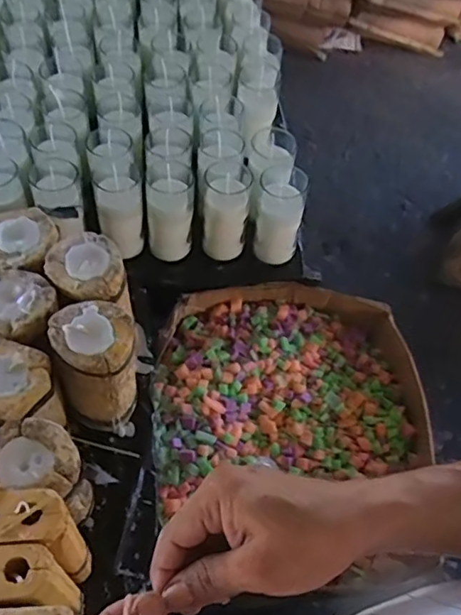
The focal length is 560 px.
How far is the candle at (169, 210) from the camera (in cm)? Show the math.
Edges: (170, 160), (169, 263)
Real size ≈ 15.3 cm
Size in the image = √((170 - 169)² + (263 - 160)²) = 103 px
Depth = focal length × real size / size in the image = 560 × 15.3 / 103 = 83.2 cm
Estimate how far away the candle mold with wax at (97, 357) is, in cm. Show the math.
Edges: (93, 300), (93, 426)
Real size ≈ 14.8 cm
Size in the image = 426 - 300 = 126 px
Depth = focal length × real size / size in the image = 560 × 14.8 / 126 = 65.8 cm
